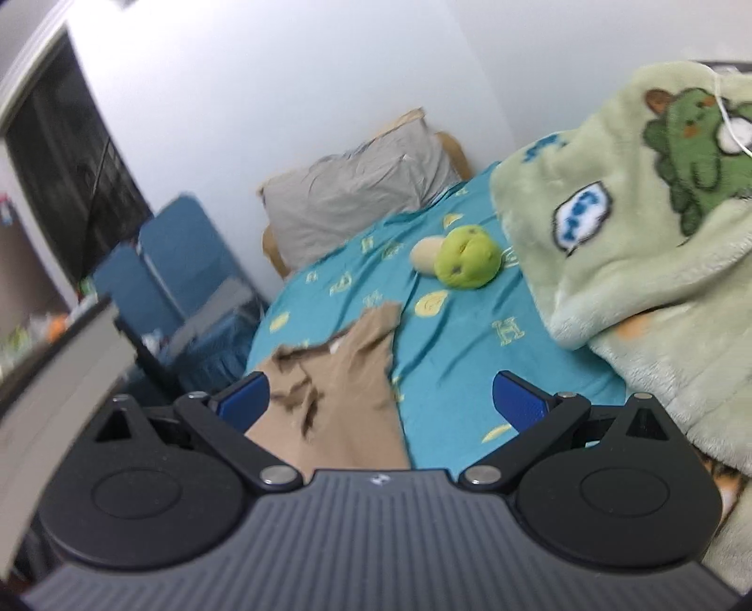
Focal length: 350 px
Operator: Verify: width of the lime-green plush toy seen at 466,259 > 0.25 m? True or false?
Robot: False.
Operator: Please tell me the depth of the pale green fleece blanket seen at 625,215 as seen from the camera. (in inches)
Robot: 10.3 in.
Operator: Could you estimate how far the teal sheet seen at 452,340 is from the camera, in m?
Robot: 0.514 m.
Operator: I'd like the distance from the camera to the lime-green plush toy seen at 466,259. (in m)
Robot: 0.598 m.
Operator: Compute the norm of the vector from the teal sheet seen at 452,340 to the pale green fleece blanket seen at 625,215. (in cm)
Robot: 31.4 cm.
